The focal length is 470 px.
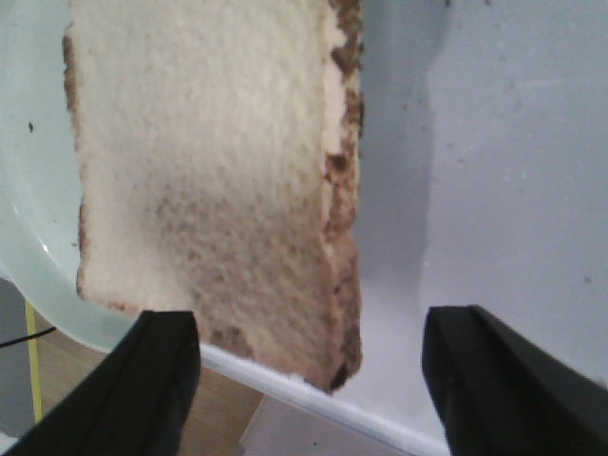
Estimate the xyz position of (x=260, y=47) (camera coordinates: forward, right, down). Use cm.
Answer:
(11.4, -1.0, -4.1)

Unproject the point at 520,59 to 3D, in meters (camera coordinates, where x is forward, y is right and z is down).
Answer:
(0.124, 0.058, -0.042)

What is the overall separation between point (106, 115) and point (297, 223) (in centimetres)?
7.5

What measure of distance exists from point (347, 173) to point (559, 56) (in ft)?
0.205

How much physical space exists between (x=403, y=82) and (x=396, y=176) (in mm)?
28

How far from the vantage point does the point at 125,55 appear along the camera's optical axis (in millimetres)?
139

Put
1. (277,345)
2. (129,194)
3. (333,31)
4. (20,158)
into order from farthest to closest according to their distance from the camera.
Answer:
1. (20,158)
2. (129,194)
3. (277,345)
4. (333,31)

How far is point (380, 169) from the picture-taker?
0.486ft

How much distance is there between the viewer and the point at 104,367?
0.287 feet

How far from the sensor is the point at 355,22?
0.359ft

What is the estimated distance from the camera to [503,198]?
0.433 ft

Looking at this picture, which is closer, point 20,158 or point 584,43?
point 584,43

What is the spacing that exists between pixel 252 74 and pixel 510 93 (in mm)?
69

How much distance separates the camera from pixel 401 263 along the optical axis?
0.150 m

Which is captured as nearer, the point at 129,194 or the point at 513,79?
the point at 513,79

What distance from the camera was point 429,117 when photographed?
13.8 cm

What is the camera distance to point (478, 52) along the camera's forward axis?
0.129 meters

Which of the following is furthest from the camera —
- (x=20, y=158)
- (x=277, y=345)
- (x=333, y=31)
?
(x=20, y=158)

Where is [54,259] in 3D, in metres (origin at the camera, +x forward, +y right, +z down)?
(0.235, -0.123, 0.021)

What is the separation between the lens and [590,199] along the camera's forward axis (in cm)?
12.2

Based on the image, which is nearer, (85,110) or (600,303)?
(600,303)

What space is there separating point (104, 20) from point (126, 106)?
0.026m

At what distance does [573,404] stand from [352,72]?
3.10 inches
